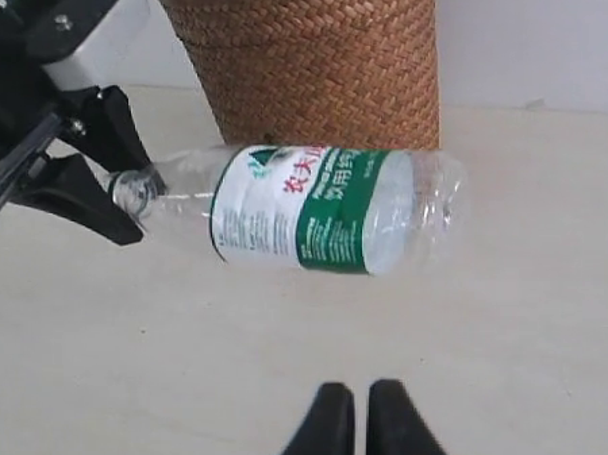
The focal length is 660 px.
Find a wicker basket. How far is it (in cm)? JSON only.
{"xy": [310, 47], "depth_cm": 48.0}
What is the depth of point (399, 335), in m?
0.486
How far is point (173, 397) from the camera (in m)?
0.479
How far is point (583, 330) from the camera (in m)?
0.458
